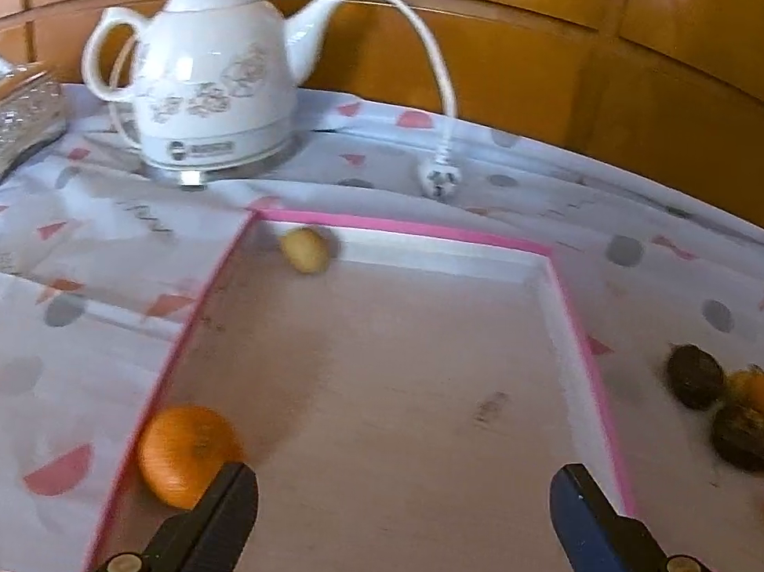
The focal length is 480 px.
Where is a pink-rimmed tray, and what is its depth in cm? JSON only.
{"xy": [580, 357], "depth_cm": 22.2}
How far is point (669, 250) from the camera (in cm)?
34.0
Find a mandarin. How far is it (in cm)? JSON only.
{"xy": [186, 454], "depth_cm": 14.8}
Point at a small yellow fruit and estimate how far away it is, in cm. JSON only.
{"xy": [305, 249], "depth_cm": 27.3}
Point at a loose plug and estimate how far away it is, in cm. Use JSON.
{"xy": [435, 179], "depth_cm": 37.4}
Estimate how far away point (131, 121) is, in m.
0.415
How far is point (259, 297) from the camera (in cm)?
25.9
